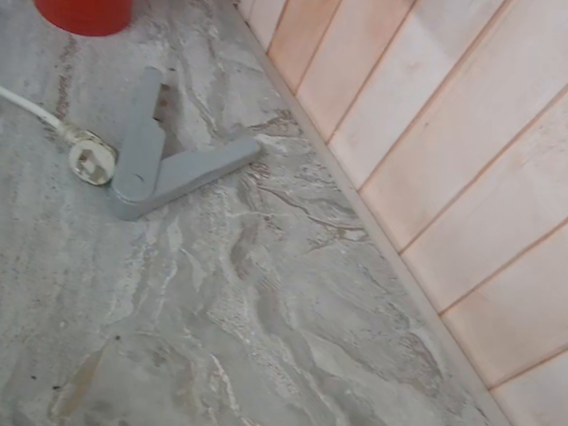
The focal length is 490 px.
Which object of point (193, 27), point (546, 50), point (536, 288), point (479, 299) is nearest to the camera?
point (546, 50)

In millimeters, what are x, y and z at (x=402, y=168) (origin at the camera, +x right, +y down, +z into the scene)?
(115, -39, 478)

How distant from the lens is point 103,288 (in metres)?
0.358

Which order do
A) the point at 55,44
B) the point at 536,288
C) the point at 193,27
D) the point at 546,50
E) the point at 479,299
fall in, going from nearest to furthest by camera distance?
the point at 546,50 < the point at 536,288 < the point at 479,299 < the point at 55,44 < the point at 193,27

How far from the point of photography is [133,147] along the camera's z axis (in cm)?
40.6

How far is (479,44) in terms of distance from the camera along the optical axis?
391mm

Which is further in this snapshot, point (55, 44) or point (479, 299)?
point (55, 44)

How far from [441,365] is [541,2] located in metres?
0.273

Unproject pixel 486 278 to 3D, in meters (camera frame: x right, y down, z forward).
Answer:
(0.181, 0.055, 0.428)

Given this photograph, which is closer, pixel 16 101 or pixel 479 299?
pixel 16 101

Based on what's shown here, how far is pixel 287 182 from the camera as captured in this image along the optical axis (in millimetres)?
472

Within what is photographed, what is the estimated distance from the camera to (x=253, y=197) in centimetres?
44.9

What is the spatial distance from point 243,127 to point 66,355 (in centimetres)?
25.8

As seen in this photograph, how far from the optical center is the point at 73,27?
1.589 ft

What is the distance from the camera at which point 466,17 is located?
1.296ft

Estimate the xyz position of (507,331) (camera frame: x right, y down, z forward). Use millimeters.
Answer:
(198, 99, 421)

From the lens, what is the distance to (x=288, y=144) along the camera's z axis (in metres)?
0.500

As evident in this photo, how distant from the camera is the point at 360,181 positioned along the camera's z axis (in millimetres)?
524

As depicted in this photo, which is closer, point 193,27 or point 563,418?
point 563,418

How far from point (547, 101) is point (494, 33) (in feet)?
0.213

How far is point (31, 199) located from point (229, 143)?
0.166 m

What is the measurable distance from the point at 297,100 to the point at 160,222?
242mm

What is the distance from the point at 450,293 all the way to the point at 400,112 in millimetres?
167
